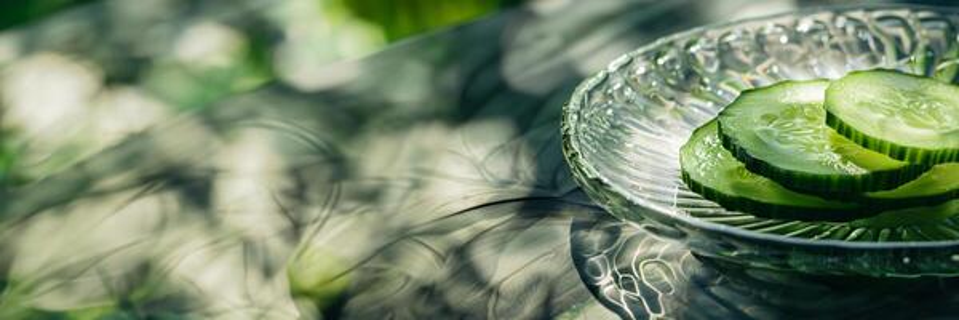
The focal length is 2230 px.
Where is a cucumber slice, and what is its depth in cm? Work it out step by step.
Pixel: (804, 143)
Edges: (724, 109), (899, 184)
Span in the image = √((899 - 724)² + (184 - 109)²) = 190 px
Actual span ≈ 4.2 cm
Depth = focal length × actual span / span in the image = 2230 × 4.2 / 190 = 49.3 cm
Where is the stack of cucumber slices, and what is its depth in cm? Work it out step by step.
Pixel: (833, 148)
Edges: (680, 160), (958, 141)
Span in the image = √((958 - 680)² + (160 - 141)²) = 279 px
Actual span ≈ 6.1 cm
Depth = focal length × actual span / span in the image = 2230 × 6.1 / 279 = 48.8 cm
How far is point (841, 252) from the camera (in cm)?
44.6
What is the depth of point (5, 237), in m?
0.551
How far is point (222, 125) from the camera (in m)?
0.605
